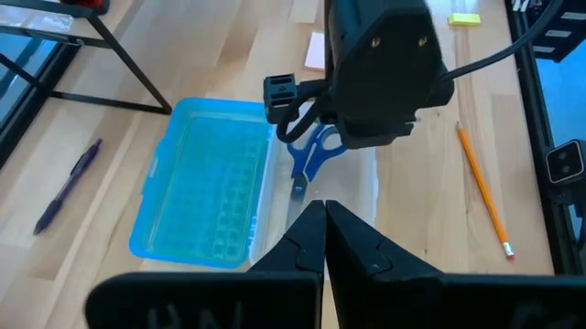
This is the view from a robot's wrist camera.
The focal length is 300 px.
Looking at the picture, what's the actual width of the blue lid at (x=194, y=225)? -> around 137 mm
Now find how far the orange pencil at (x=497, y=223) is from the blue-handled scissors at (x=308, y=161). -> around 242 mm
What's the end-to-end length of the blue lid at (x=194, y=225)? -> around 213 mm
